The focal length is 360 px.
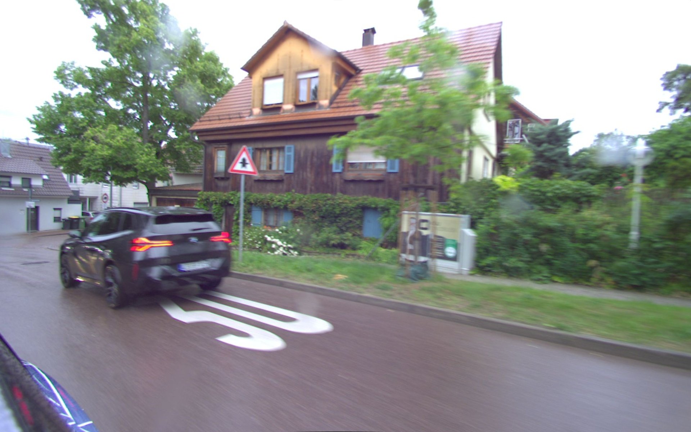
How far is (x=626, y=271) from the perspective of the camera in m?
7.45

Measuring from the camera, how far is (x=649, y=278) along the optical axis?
7216 millimetres

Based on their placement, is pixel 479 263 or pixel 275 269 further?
pixel 479 263

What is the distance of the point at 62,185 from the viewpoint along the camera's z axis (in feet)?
102

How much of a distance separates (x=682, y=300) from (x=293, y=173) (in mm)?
12374

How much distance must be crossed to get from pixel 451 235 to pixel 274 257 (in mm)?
4718

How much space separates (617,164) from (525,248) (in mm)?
9480

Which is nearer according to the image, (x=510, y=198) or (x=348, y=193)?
(x=510, y=198)

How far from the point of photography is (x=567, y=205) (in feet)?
33.8

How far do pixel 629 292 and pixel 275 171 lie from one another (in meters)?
12.7

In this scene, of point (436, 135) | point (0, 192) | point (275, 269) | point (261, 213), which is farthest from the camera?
point (0, 192)

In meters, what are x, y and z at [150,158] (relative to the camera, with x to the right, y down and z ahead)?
(-9.73, -2.80, 18.42)

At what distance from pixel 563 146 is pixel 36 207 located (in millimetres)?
35965

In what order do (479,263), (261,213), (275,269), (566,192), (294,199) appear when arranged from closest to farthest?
(275,269) → (479,263) → (566,192) → (294,199) → (261,213)

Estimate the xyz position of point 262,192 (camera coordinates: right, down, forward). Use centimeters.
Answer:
(-343, -98, 1598)

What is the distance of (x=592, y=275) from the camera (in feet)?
26.5

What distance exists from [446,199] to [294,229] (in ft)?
20.1

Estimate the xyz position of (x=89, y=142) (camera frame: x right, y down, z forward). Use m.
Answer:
(-14.01, -3.93, 20.05)

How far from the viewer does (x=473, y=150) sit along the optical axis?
691 cm

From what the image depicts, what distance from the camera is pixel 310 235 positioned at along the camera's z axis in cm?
1450

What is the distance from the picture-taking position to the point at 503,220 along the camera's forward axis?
366 inches

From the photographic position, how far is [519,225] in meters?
8.99

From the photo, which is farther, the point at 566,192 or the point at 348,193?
the point at 348,193
